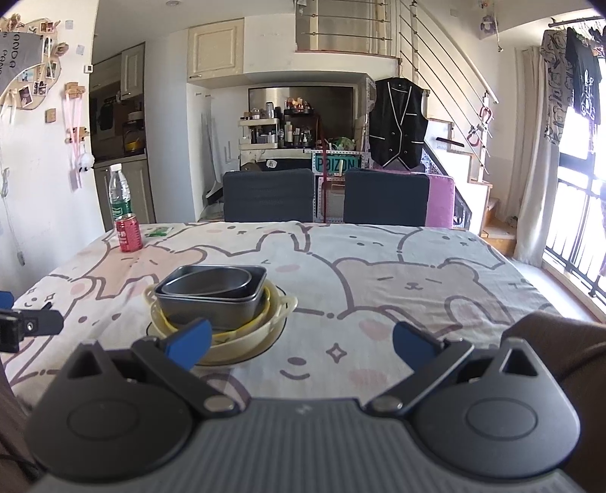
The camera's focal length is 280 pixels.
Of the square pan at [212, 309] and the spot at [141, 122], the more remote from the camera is the spot at [141, 122].
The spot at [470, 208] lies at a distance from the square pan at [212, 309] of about 250 centimeters.
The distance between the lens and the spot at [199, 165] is 234 centimeters.
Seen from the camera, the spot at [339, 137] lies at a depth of 223 centimeters.
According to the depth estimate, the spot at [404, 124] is 187 centimeters from the camera.
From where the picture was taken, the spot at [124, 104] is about 208 centimeters away.
